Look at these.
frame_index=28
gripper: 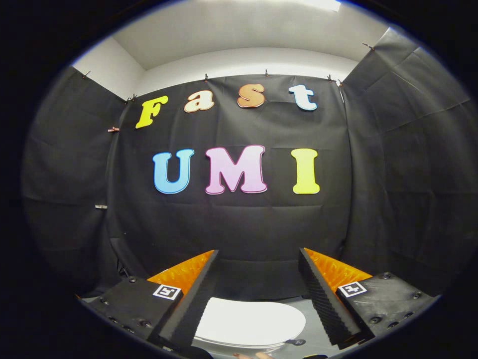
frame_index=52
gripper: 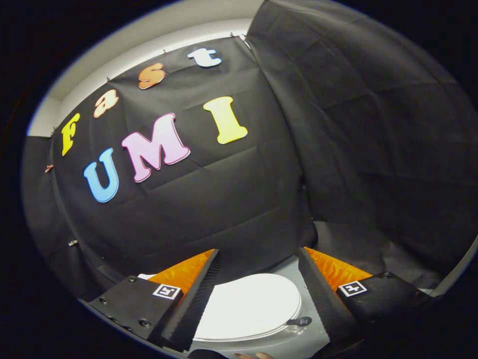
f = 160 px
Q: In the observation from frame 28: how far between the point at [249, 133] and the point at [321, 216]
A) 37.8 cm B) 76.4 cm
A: B)
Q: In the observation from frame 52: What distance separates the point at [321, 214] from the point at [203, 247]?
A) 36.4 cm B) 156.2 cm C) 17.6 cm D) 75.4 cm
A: D)
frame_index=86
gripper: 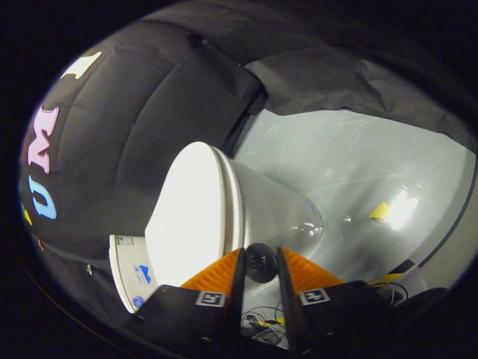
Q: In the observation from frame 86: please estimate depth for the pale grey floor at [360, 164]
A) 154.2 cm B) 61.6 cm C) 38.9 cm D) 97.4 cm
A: C)
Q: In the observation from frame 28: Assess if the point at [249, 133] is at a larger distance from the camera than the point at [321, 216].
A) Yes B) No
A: A)
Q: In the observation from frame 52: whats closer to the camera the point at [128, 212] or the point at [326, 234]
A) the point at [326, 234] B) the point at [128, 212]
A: B)
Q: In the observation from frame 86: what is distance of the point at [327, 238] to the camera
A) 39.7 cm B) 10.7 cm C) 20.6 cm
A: A)
